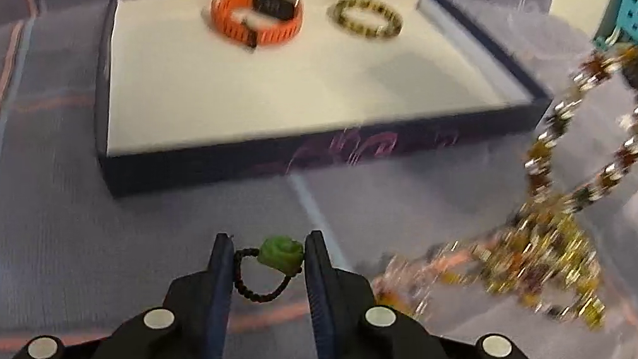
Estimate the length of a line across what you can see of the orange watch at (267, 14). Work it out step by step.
Physical span: about 6.9 cm
Edge pixels: (212, 24), (303, 8)
Span in pixels = sqrt((303 - 212)^2 + (24 - 8)^2) = 92 px
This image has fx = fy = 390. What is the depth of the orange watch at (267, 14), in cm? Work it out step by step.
Distance from the camera = focal length * physical span / span in pixels = 390 * 6.9 / 92 = 29.2 cm
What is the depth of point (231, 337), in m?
0.136
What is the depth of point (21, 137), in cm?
19.3
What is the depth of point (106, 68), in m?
0.207
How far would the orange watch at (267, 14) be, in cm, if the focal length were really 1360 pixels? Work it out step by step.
Distance from the camera = focal length * physical span / span in pixels = 1360 * 6.9 / 92 = 102.0 cm
